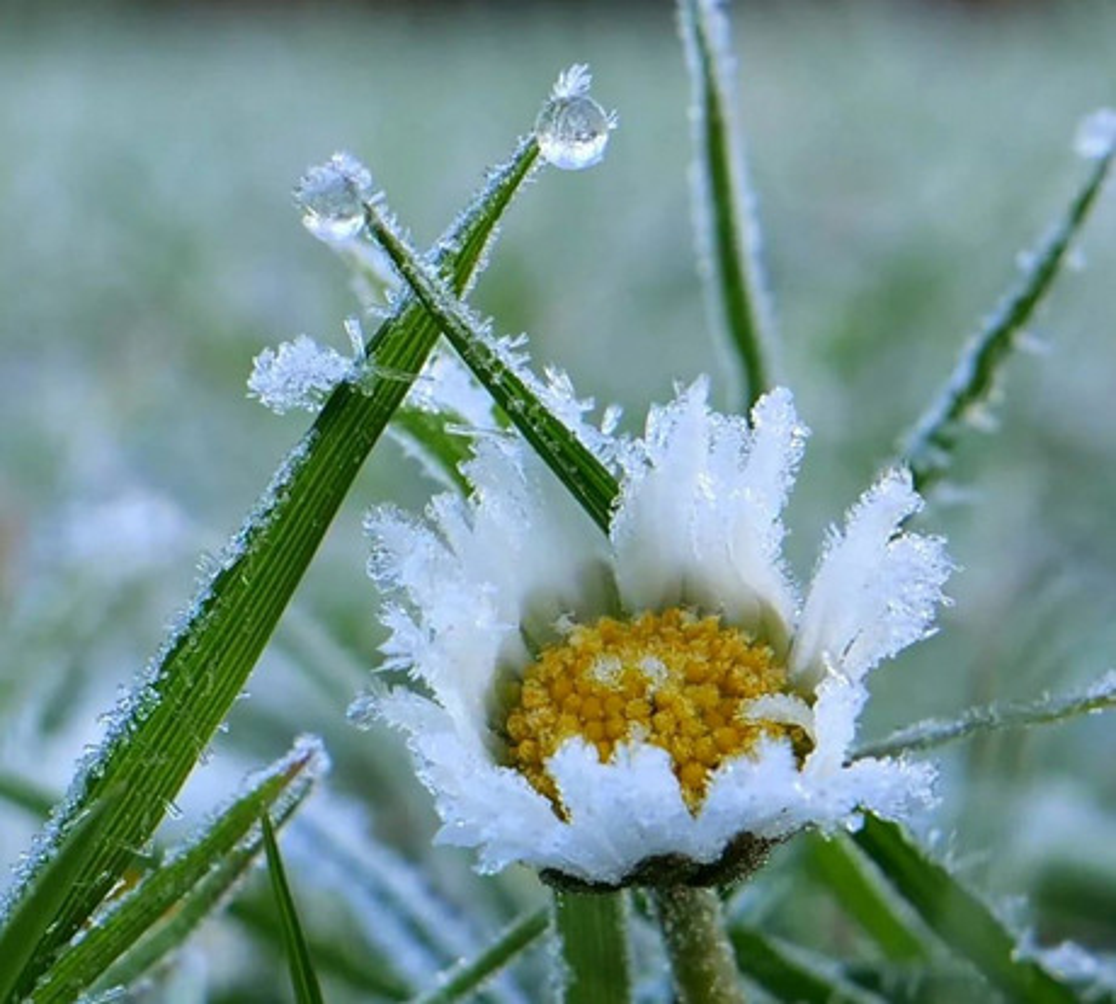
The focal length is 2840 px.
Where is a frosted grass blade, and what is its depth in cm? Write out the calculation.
Position in the image: (500, 377)
Edges: (367, 207), (610, 517)
Apparent span = sqrt((610 - 367)^2 + (517 - 207)^2) = 394 px
True span: about 1.1 cm
Distance from the camera = focal length * true span / apparent span = 2840 * 1.1 / 394 = 7.9 cm
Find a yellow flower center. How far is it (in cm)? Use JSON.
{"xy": [646, 697], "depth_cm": 7.8}
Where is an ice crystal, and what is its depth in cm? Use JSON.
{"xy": [297, 374], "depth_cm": 8.1}
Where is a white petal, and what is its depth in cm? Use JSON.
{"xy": [748, 517], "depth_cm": 7.9}
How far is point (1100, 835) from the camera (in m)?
0.120
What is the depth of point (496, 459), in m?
0.081
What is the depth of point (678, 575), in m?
0.082
